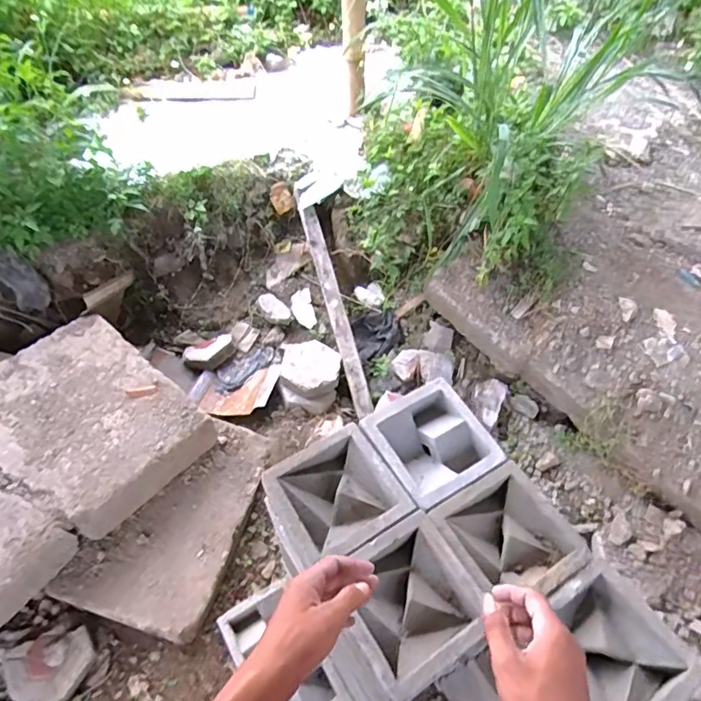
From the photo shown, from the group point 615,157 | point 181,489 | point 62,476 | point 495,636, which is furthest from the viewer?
point 615,157

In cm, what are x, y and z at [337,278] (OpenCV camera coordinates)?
(-5.0, -27.3, 192.3)

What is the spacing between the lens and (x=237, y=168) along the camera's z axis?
6.459ft

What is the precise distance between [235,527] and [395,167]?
4.410 feet

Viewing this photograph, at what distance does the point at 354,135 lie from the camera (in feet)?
6.994

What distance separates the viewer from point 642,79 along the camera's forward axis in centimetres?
222.6

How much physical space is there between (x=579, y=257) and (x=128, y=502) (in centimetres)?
154.5

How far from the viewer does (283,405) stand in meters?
1.717

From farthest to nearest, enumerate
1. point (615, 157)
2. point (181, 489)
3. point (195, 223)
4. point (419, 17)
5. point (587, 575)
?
point (419, 17)
point (615, 157)
point (195, 223)
point (181, 489)
point (587, 575)

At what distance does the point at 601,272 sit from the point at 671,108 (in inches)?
45.99

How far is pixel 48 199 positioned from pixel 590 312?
1.779 meters

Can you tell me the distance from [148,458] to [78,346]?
18.17 inches

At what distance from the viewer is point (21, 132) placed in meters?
1.705

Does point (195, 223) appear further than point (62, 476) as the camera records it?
Yes

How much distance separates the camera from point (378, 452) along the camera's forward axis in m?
0.916

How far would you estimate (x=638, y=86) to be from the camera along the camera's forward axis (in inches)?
87.96

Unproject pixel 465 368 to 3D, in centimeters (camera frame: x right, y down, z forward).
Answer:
(40.9, 6.3, 180.6)

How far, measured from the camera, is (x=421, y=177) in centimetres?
177.0

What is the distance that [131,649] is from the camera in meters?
1.317

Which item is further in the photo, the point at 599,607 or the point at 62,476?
the point at 62,476

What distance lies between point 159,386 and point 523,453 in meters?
1.153

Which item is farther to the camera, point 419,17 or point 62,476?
point 419,17

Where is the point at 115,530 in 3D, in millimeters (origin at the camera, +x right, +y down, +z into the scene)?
(-638, 489, 1377)
